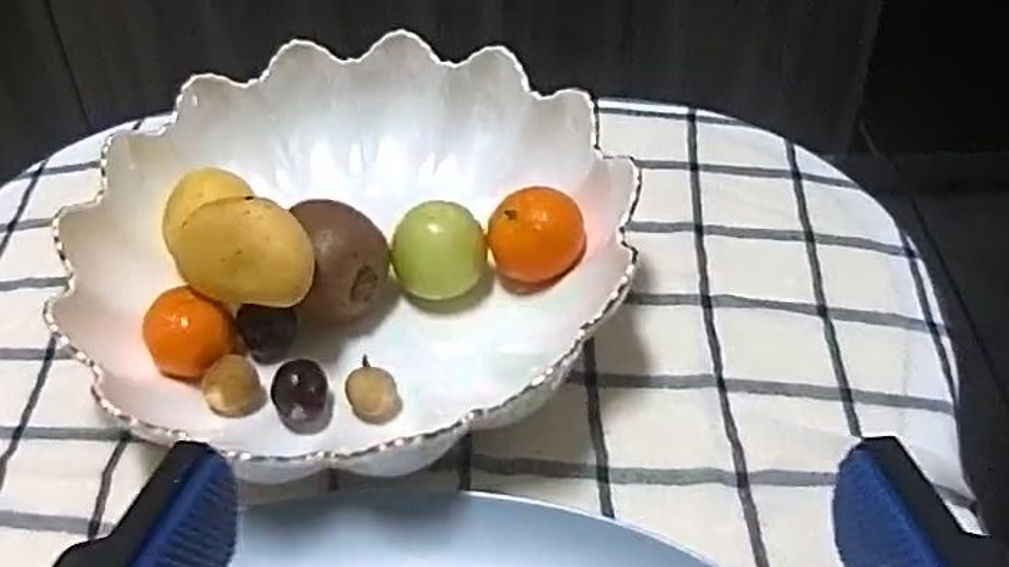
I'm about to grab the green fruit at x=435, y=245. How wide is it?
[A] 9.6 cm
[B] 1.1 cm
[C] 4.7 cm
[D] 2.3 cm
C
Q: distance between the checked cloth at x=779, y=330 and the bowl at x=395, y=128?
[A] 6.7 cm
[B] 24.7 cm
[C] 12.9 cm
B
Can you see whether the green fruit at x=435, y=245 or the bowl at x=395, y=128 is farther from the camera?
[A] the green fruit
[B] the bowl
B
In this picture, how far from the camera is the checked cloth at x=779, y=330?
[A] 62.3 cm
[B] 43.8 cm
B
